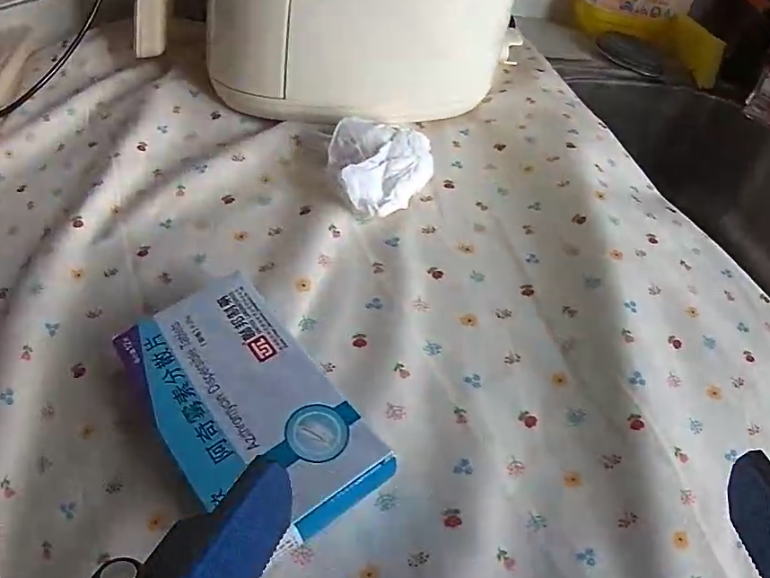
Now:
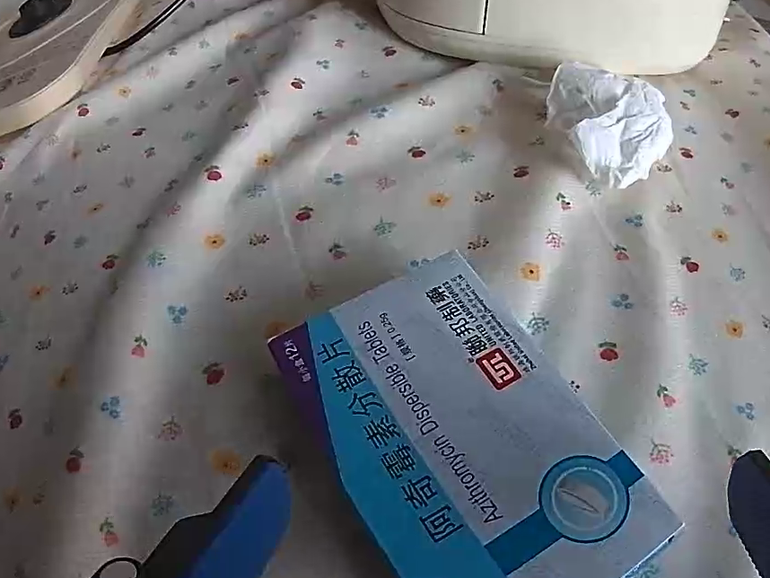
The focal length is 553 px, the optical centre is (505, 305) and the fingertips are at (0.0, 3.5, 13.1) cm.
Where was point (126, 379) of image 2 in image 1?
[17, 377]
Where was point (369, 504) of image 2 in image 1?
[175, 443]
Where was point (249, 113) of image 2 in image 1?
[105, 172]
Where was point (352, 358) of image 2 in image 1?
[166, 346]
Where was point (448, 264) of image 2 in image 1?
[234, 280]
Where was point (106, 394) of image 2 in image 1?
[3, 388]
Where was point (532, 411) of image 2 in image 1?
[284, 375]
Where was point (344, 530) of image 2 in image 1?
[166, 471]
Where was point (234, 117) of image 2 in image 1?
[93, 175]
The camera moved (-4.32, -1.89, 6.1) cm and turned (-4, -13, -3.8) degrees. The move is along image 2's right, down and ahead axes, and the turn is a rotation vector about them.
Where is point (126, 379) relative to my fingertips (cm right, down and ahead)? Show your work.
In image 1: (17, 377)
Lens distortion: too large to triangulate
Depth by eye ≈ 14.4 cm
Right of the camera ≈ -12.0 cm
Down from the camera ≈ 2.3 cm
Offset = (right, down, depth) − fingertips = (-12.0, 2.3, 14.4) − (0.0, 3.5, 13.1) = (-12.0, -1.2, 1.3) cm
Between the fingers? no
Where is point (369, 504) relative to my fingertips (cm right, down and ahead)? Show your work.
In image 1: (175, 443)
Lens distortion: noticeable, but triangulation still works here
With the camera's turn undone = (175, 443) rotated by (4, 13, 3.8) degrees = (324, 375)
Parallax in y = 375 − 504 = -129 px
Pixels from centre = 375 − 305 = 70 px
Depth = (focal length × move down − pixels from centre × move ahead) ÷ parallax = (553 × (-1.89) − 70 × 6.1) ÷ (-129) = (-1045.17 − 427) ÷ (-129) = -1472.17 ÷ (-129) = 11.4 cm
Right of the camera ≈ -3.0 cm
Down from the camera ≈ 4.4 cm
Offset = (right, down, depth) − fingertips = (-3.0, 4.4, 11.4) − (0.0, 3.5, 13.1) = (-3.0, 0.9, -1.7) cm
Between the fingers? maybe
